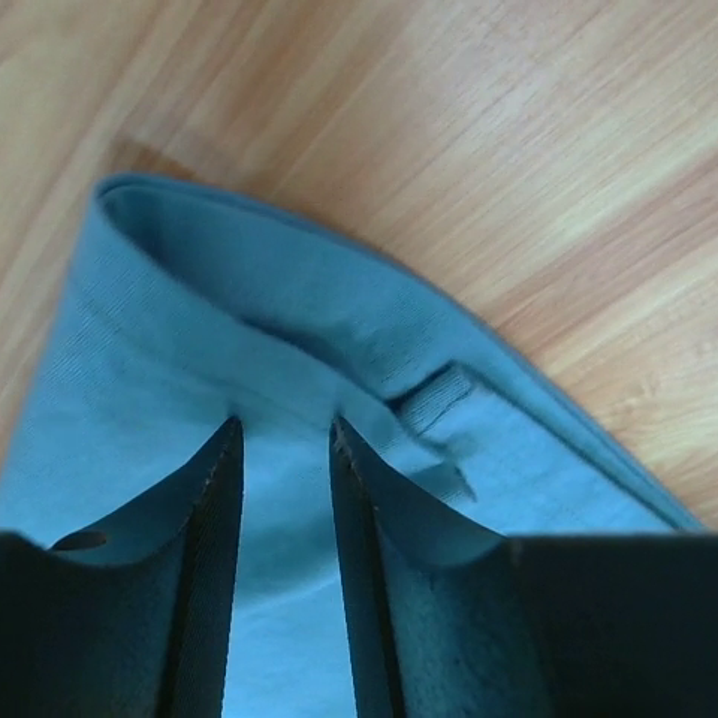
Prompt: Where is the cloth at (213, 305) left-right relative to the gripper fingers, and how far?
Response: 17 millimeters left or so.

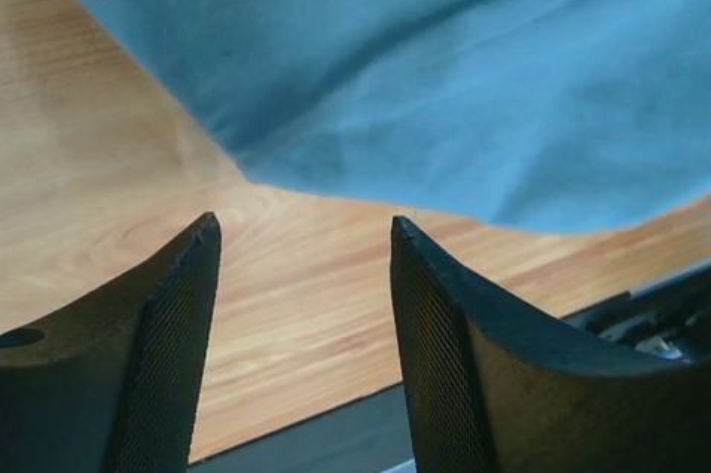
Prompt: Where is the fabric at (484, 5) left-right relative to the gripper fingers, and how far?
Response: 47 millimeters right or so.

